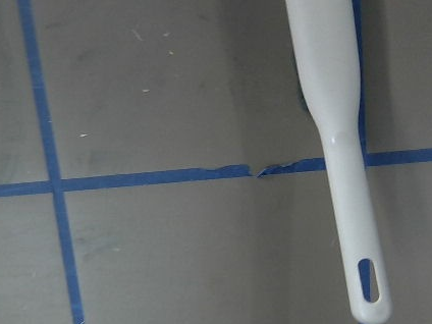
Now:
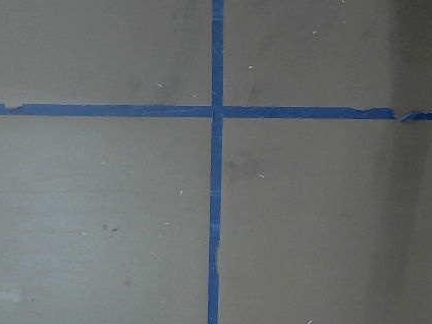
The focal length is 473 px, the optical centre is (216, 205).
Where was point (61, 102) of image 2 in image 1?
out of view
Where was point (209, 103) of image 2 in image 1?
[46, 177]
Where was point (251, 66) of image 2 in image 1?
[84, 134]
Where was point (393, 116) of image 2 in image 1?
[249, 173]
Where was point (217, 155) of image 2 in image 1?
[65, 232]
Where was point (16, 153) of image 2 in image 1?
out of view
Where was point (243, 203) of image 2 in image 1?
[101, 280]
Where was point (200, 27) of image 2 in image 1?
[21, 97]
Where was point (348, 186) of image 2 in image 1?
[212, 252]
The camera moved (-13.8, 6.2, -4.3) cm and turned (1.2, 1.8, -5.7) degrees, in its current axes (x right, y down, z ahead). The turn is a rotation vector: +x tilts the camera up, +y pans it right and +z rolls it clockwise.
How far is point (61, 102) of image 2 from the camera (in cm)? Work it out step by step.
Match in image 1: out of view, so can't triangulate
Estimated depth ≈ 41.8 cm
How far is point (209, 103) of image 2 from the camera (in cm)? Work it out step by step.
Match in image 1: (46, 177)
Lens distortion: small
With the camera's turn undone = (46, 177) rotated by (-1.2, -1.8, 5.7) degrees = (32, 169)
Parallax in x = 32 − 209 = -177 px
Pixels from centre = 32 − 216 = -184 px
Depth = (focal length × move right − pixels from centre × move ahead) ÷ parallax = (473 × (-13.8) − (-184) × (-4.3)) ÷ (-177) = (-6527.4 − 791.2) ÷ (-177) = -7318.6 ÷ (-177) = 41.3 cm
